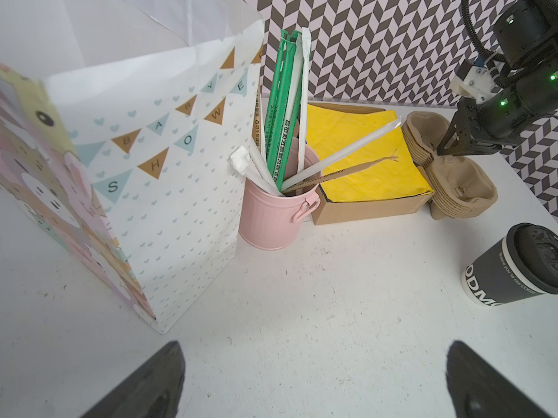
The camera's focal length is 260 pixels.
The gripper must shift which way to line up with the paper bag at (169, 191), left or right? Left
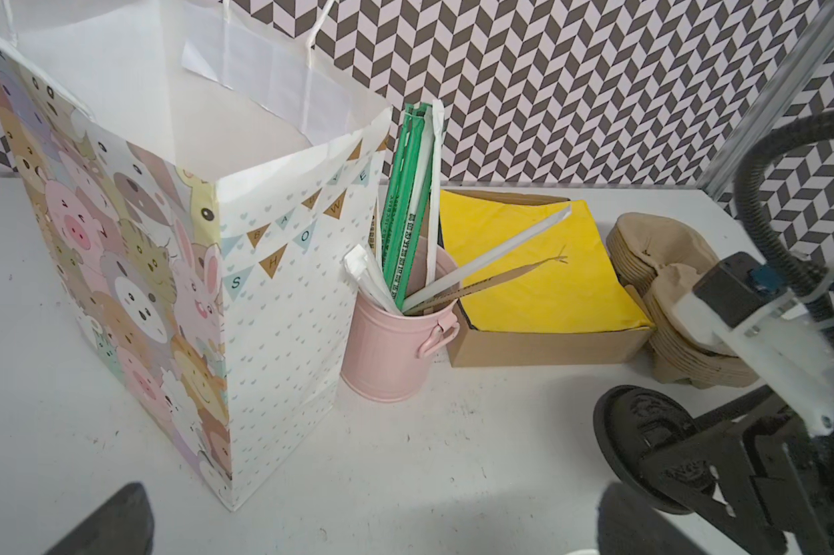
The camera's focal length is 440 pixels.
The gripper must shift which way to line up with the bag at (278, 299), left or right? Left
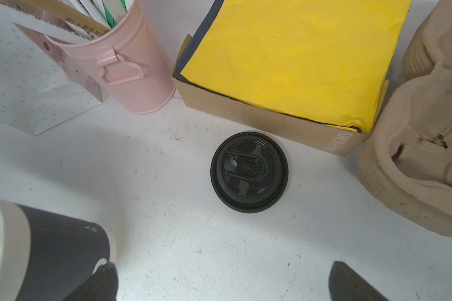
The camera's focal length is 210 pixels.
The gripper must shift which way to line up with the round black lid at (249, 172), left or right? Right
